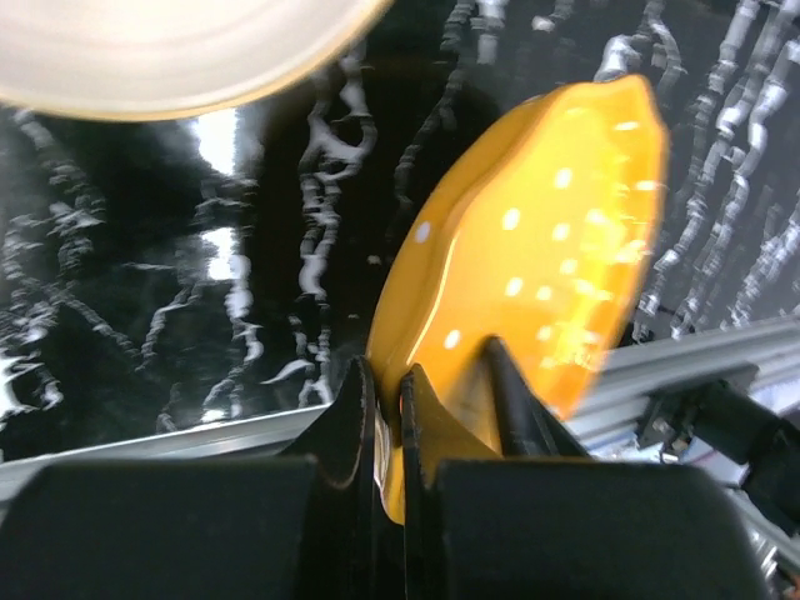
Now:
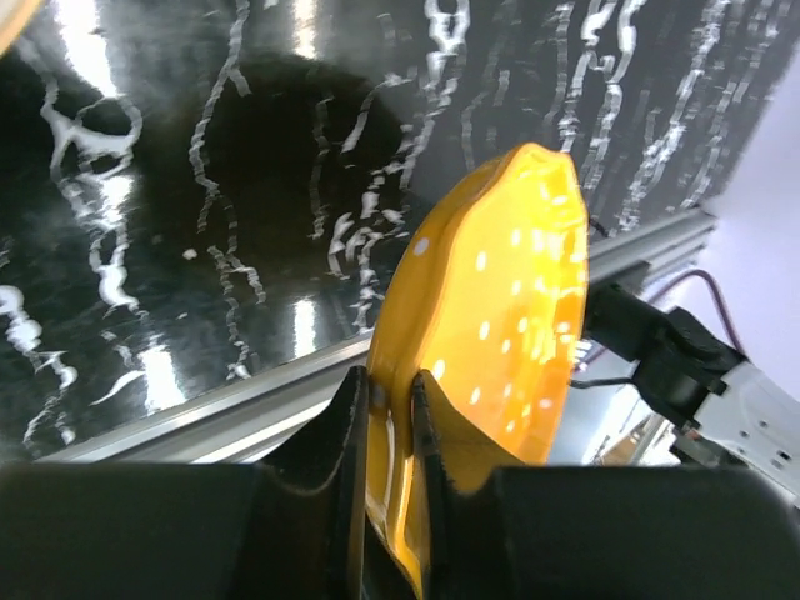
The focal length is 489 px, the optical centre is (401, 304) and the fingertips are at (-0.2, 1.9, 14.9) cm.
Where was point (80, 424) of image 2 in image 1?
[249, 400]
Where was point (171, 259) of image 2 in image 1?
[358, 260]
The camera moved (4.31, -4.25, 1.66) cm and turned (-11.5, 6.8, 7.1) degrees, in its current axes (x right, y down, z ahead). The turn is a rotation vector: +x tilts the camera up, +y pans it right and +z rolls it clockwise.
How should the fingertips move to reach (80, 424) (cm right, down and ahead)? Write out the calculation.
Match in image 1: (249, 400)
Lens distortion: small
With the camera's turn undone = (249, 400) rotated by (11.5, -6.8, -7.1) degrees = (194, 325)
Disparity in x = 194 − 80 = 114 px
Pixels from centre = 194 − 401 = -207 px
Depth = (focal length × move right − pixels from centre × move ahead) ÷ disparity = (489 × 4.31 − (-207) × 1.66) ÷ 114 = (2107.59 − (-343.62)) ÷ 114 = 2451.21 ÷ 114 = 21.5 cm
Right of the camera ≈ -14.3 cm
Down from the camera ≈ 5.3 cm
Offset = (right, down, depth) − fingertips = (-14.3, 5.3, 21.5) − (-0.2, 1.9, 14.9) = (-14.1, 3.4, 6.6) cm
Between the fingers? no
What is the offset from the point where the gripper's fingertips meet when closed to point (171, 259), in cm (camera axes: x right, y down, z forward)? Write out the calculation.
Match in image 1: (358, 260)
Lens distortion: small
With the camera's turn undone = (358, 260) rotated by (11.5, -6.8, -7.1) degrees = (284, 166)
Disparity in x = 284 − 171 = 113 px
Pixels from centre = 284 − 401 = -117 px
Depth = (focal length × move right − pixels from centre × move ahead) ÷ disparity = (489 × 4.31 − (-117) × 1.66) ÷ 113 = (2107.59 − (-194.22)) ÷ 113 = 2301.81 ÷ 113 = 20.4 cm
Right of the camera = (x − centre x) × depth ÷ focal length = (171 − 401) × 20.4 ÷ 489 = -9.6 cm
Down from the camera = (y − centre y) × depth ÷ focal length = (259 − 304) × 20.4 ÷ 489 = -1.9 cm
Offset = (right, down, depth) − fingertips = (-9.6, -1.9, 20.4) − (-0.2, 1.9, 14.9) = (-9.4, -3.8, 5.5) cm
Between the fingers? no
